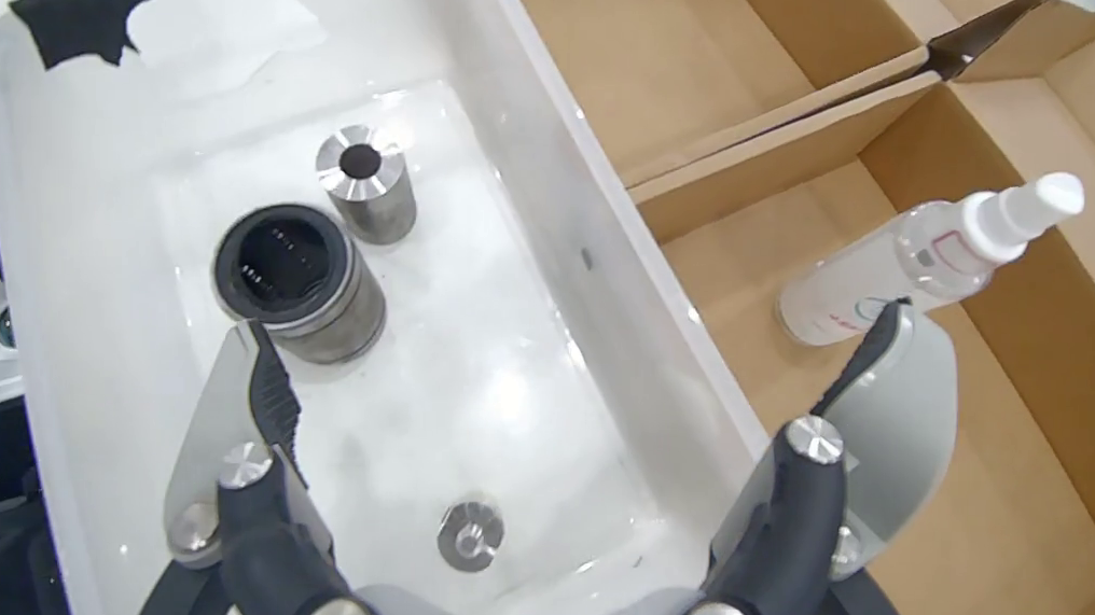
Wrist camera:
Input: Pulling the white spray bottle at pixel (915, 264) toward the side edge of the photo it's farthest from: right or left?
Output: Left
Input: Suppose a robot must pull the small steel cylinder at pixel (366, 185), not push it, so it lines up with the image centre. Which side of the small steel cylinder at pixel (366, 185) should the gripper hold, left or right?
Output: Right
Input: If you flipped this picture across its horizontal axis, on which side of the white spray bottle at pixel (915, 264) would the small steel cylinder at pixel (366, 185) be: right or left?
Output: Left
